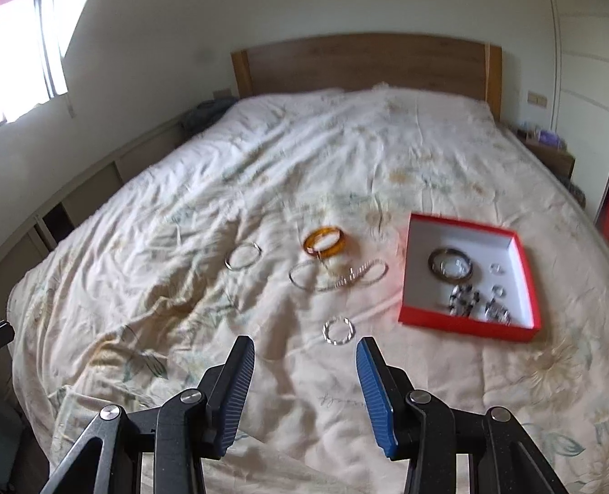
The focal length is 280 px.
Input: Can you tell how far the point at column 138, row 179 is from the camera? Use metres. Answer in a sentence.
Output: The depth of the point at column 138, row 179 is 1.028 m.
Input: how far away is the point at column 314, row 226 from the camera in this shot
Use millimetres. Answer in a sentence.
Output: Along the camera's viewing axis, the point at column 314, row 226 is 540 mm out.
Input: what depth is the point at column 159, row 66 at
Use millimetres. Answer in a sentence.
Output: Measured from the camera, the point at column 159, row 66 is 1526 mm away.
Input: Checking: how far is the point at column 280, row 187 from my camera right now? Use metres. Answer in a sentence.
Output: From the viewpoint of this photo, the point at column 280, row 187 is 0.648 m away.
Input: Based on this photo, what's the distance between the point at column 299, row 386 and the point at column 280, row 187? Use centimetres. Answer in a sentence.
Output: The distance separating the point at column 299, row 386 and the point at column 280, row 187 is roughly 46.4 cm.
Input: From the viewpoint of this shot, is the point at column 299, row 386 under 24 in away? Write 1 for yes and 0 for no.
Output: 1
